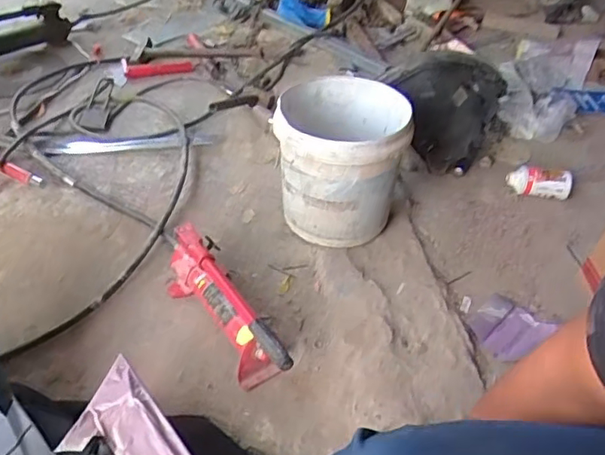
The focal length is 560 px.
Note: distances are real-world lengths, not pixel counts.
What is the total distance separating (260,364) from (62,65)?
1345mm

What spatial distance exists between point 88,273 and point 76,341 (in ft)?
0.623

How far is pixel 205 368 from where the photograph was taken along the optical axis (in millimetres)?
965

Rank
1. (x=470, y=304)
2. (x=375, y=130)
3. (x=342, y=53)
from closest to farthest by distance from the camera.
(x=470, y=304) < (x=375, y=130) < (x=342, y=53)

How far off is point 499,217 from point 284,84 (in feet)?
2.396

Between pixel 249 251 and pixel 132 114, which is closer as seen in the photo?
pixel 249 251

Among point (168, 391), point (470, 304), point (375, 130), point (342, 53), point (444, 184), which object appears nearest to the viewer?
point (168, 391)

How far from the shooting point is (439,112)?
1.252 m

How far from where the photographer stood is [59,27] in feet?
6.129

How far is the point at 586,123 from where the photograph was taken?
154.2cm

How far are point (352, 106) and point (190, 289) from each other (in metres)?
0.484

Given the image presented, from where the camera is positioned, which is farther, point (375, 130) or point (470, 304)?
point (375, 130)

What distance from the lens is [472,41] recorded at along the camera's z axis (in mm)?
1975

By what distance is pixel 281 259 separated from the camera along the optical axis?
114.4cm

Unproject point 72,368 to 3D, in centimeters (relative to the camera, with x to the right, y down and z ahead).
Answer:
(-38.2, 23.5, 93.3)

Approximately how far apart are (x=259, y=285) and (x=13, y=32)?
1.303 metres

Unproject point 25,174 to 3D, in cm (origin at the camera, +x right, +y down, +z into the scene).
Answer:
(-63.5, -12.2, 128.6)

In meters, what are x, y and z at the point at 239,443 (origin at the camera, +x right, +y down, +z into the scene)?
(-0.095, 0.324, 0.845)

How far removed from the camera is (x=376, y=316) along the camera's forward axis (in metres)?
1.018

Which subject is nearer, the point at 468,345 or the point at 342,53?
the point at 468,345

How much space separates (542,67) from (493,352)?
3.366 feet

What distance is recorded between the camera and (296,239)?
118.4cm

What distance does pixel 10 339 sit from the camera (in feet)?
3.237
